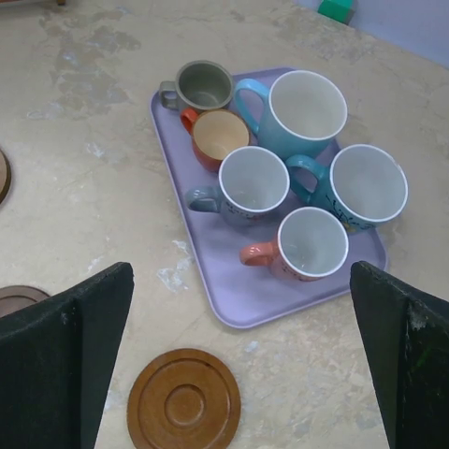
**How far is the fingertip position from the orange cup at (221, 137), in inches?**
10.8 inches away.

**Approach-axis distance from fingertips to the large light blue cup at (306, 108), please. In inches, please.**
10.9 inches.

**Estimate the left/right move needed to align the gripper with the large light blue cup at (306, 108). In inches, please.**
Maybe 2.8 inches right.

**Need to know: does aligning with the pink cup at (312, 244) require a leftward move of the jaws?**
no

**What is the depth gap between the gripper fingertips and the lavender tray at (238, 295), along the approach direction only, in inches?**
Estimated 4.5 inches.

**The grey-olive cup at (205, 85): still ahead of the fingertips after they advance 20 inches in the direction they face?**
no

